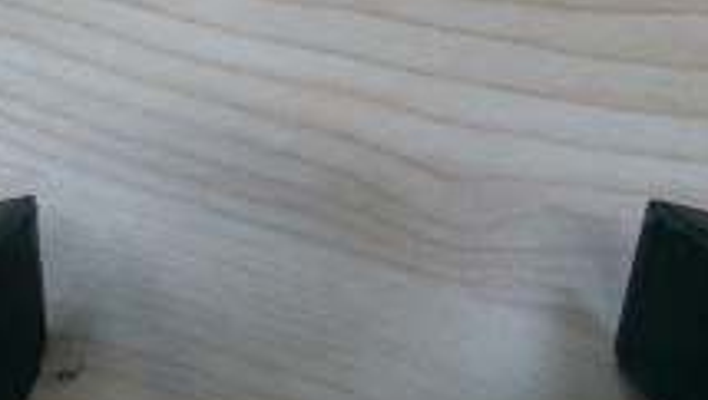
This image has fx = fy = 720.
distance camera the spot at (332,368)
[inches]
4.0 inches

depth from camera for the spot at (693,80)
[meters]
0.133 meters

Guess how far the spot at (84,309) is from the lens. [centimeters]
10.1 centimeters

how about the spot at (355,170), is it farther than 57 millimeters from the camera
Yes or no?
Yes

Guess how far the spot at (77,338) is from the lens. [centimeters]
9.9 centimeters

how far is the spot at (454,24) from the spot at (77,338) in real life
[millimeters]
84 millimeters

